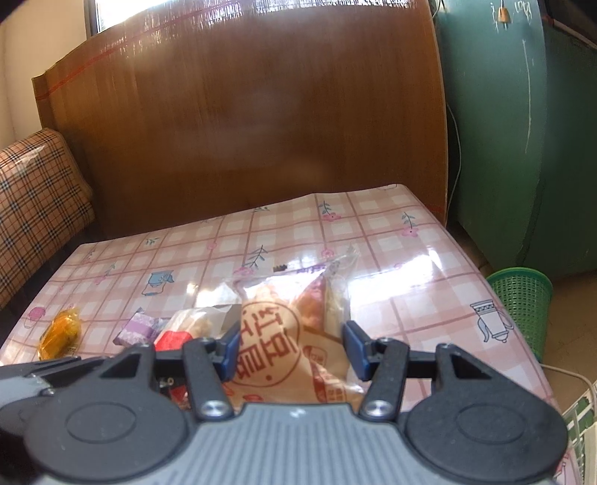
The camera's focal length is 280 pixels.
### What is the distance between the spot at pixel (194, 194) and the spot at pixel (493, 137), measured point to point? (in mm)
The distance from the spot at pixel (194, 194) to the spot at pixel (493, 137) is 1062 millimetres.

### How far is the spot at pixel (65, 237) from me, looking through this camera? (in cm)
The spot at pixel (65, 237) has a depth from the camera of 81.5 centimetres.

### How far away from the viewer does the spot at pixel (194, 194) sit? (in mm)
In this image, the depth of the spot at pixel (194, 194) is roughly 1010 millimetres.

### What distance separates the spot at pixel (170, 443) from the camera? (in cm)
The camera is separated from the spot at pixel (170, 443) by 4.1 centimetres.

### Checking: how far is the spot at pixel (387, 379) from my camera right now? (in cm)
The estimated depth of the spot at pixel (387, 379) from the camera is 6.9 centimetres.

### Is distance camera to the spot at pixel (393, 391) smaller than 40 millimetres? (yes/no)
No

